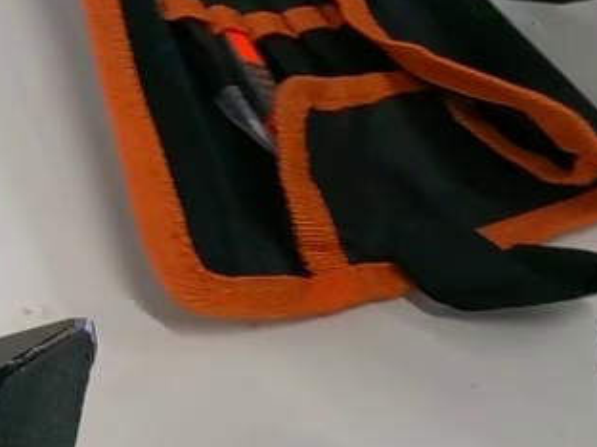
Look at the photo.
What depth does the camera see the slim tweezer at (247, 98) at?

Maybe 20.4 centimeters.

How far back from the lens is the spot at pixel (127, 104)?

Looks like 18.7 centimeters.

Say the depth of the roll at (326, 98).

About 21.1 centimeters from the camera.

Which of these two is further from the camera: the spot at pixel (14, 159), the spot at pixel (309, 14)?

I think the spot at pixel (309, 14).

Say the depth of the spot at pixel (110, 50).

Looks like 19.4 centimeters.

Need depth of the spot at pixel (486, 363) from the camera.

The camera is 18.2 centimeters from the spot at pixel (486, 363).

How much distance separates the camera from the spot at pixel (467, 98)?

About 22.2 centimeters from the camera.

